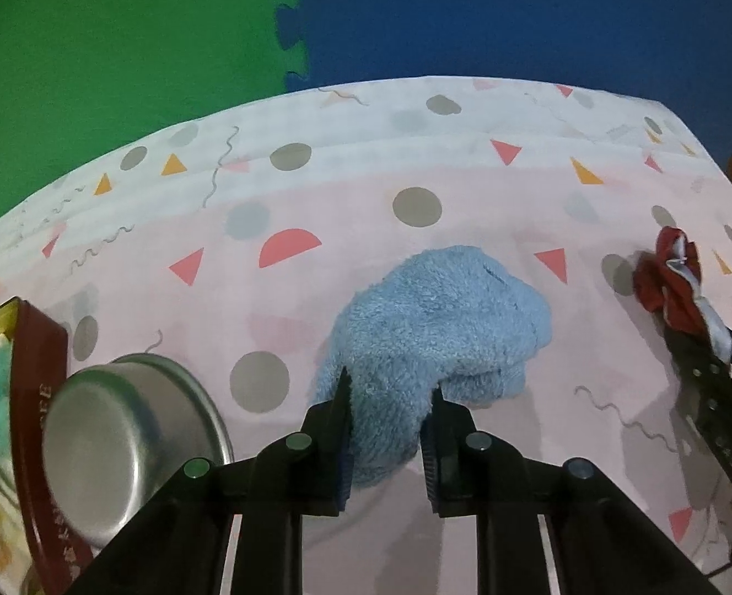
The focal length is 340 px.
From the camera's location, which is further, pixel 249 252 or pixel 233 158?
pixel 233 158

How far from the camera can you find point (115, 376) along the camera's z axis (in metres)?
0.126

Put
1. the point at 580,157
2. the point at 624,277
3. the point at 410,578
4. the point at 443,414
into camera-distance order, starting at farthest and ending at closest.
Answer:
the point at 580,157 → the point at 624,277 → the point at 410,578 → the point at 443,414

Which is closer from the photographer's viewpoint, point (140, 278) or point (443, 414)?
point (443, 414)

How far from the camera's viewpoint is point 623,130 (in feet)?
0.869

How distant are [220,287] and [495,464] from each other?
0.171 metres

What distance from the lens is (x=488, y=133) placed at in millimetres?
244

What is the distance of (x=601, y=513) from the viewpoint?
4.6 centimetres

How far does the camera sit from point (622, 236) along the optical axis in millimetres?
197

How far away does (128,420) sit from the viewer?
0.370ft

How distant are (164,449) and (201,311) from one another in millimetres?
85

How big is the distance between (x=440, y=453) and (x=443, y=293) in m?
0.062

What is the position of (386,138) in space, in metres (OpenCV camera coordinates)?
(0.014, -0.121, 0.240)

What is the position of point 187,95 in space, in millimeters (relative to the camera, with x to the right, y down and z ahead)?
(-178, -194, 255)

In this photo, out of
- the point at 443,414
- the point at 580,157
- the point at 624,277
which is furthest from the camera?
the point at 580,157

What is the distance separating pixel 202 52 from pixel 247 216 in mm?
186

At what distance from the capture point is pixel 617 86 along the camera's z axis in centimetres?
29.6

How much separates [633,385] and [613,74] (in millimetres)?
404

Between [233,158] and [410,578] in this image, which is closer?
[410,578]

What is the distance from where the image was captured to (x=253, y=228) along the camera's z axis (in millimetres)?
206

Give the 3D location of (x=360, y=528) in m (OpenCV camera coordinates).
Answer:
(-0.004, 0.104, 0.128)

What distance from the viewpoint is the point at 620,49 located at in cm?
24.7

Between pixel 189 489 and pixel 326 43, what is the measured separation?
13.35 inches
